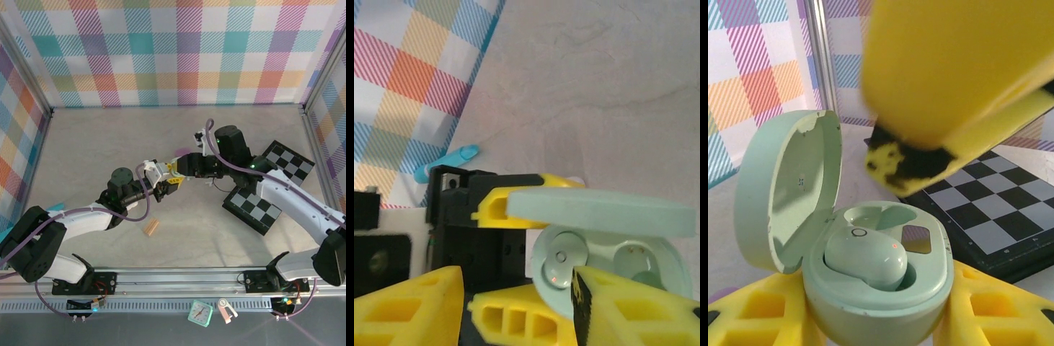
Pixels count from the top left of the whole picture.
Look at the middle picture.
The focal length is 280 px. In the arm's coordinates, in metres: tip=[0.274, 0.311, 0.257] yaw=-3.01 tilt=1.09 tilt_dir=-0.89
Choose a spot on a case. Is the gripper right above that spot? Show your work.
Case: pixel (649, 262)
Spot straight below the gripper: (564, 282)
Gap right in the image ≈ 0.030 m
Gap up in the image ≈ 0.006 m
Image right, in the arm's axes = (cos(yaw), sin(yaw)) = (cos(-3.01), sin(-3.01)) = (-0.991, -0.131)
Image up, in the arm's axes = (-sin(yaw), cos(yaw)) = (0.131, -0.991)
Move = gap right × image right + gap up × image up = 0.030 × (-0.991, -0.131) + 0.006 × (0.131, -0.991) = (-0.029, -0.010) m
New position = tip + move = (0.274, 0.311) + (-0.029, -0.010) = (0.245, 0.301) m
Length of the move = √((-0.029)² + (-0.010)²) = 0.031 m
Lined up (within 0.02 m)? 0.031 ≥ 0.02, so no
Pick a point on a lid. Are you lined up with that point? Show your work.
Lid: pixel (602, 213)
Spot straight below the gripper: (564, 282)
Gap right in the image ≈ 0.035 m
Gap up in the image ≈ 0.015 m
Image right, in the arm's axes = (cos(yaw), sin(yaw)) = (cos(-3.01), sin(-3.01)) = (-0.991, -0.131)
Image up, in the arm's axes = (-sin(yaw), cos(yaw)) = (0.131, -0.991)
Move = gap right × image right + gap up × image up = 0.035 × (-0.991, -0.131) + 0.015 × (0.131, -0.991) = (-0.033, -0.019) m
New position = tip + move = (0.274, 0.311) + (-0.033, -0.019) = (0.241, 0.292) m
Length of the move = √((-0.033)² + (-0.019)²) = 0.038 m
Lined up (within 0.02 m)? 0.038 ≥ 0.02, so no
